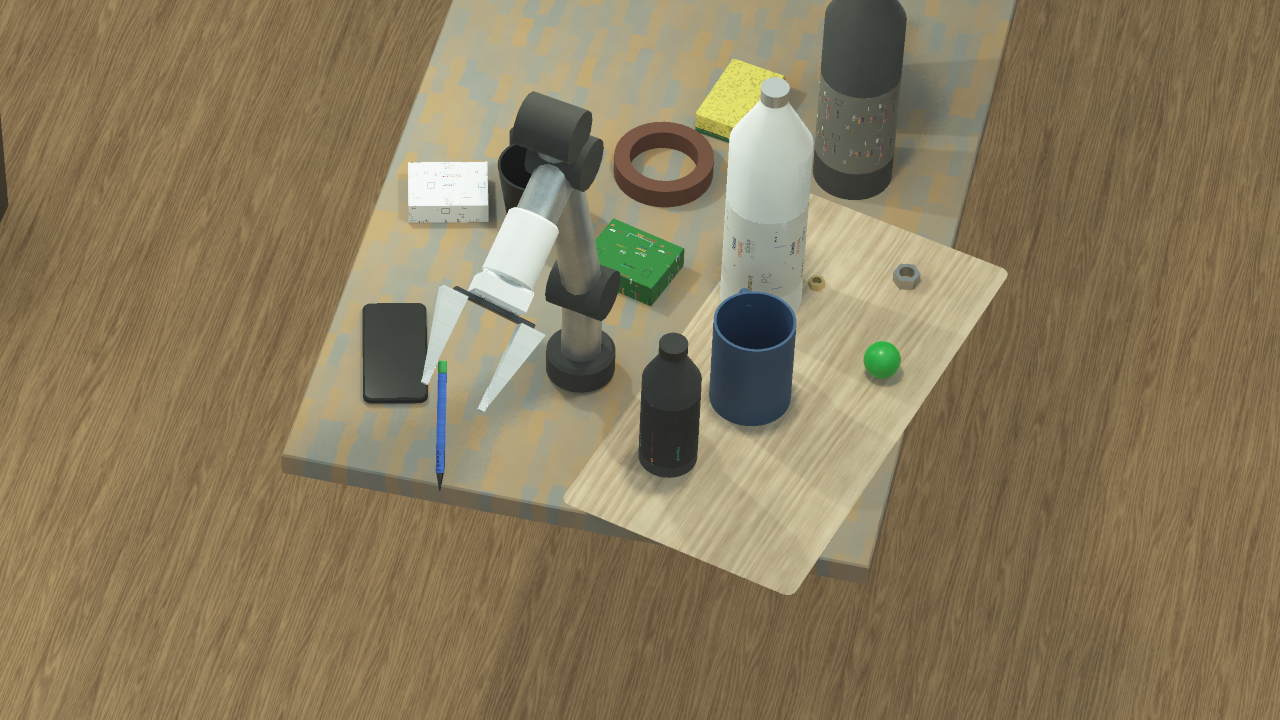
Query: Estimate, in the real 3D scene, the distance from the bottle near (670, 410) to the phone near (394, 353). I need it in m.
Result: Straight line: 0.34 m.
Query: Determine the distance from the pen near (441, 421) to the mug near (752, 358). I need it in m.
Result: Approximately 0.41 m.
Query: I want to know how far the pen near (441, 421) is from the camera. I need it in m.
Result: It's about 4.86 m away.
Query: Tell me the distance from the viewpoint to the phone near (394, 353). I need it in m.
Result: Close to 5.24 m.
Query: Distance, point (379, 369) to point (570, 360)? I need it in m.
Result: It comes to 0.20 m.
Query: The mug near (752, 358) is how far from the camera? I need it in m.
Result: About 5.12 m.
